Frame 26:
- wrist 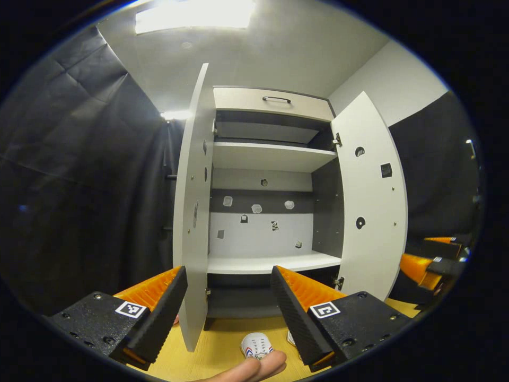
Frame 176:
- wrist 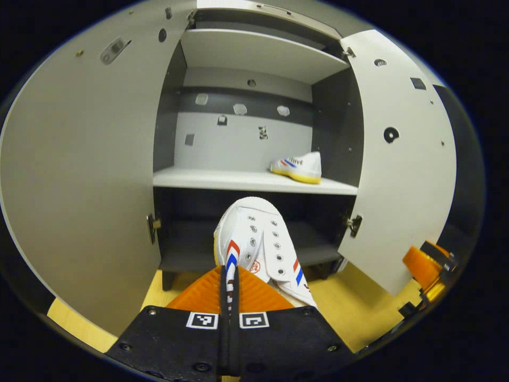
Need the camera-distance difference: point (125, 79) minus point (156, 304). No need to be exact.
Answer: -16 cm.
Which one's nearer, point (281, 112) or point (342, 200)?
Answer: Point (342, 200).
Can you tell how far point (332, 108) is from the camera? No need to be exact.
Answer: 44 cm.
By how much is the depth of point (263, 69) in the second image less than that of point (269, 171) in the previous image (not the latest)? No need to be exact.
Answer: 33 cm.
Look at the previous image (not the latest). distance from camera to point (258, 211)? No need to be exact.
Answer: 74 cm.
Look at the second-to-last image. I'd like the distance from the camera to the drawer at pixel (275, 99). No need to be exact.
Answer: 61 cm.
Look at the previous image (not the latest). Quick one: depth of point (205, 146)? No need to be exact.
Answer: 38 cm.
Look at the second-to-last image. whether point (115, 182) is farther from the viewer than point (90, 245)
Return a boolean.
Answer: True
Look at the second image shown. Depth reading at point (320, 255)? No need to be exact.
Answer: 37 cm.
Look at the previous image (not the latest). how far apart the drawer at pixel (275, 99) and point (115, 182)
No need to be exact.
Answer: 80 cm.
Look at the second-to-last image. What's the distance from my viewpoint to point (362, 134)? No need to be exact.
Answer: 43 cm.
